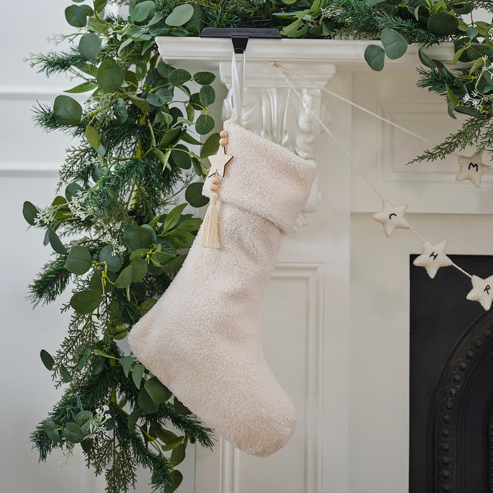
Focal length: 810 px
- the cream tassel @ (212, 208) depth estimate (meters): 1.114
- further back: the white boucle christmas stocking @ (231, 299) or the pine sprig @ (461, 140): pine sprig
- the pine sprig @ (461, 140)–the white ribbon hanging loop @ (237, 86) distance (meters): 0.385
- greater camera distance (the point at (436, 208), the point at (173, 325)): point at (436, 208)
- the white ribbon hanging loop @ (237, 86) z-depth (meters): 1.168
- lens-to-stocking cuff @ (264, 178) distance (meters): 1.107
